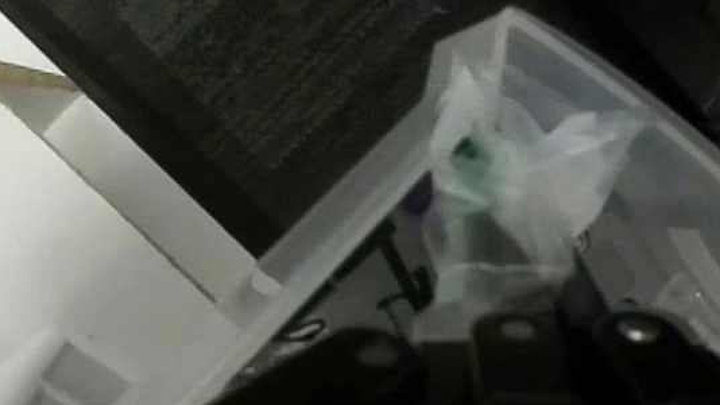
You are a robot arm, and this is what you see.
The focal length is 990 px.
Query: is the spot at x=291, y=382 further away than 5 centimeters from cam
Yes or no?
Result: yes
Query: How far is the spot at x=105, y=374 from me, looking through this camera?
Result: The camera is 30.0 centimeters from the spot at x=105, y=374.
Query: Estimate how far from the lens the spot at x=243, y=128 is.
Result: It's roughly 109.7 centimeters from the lens.
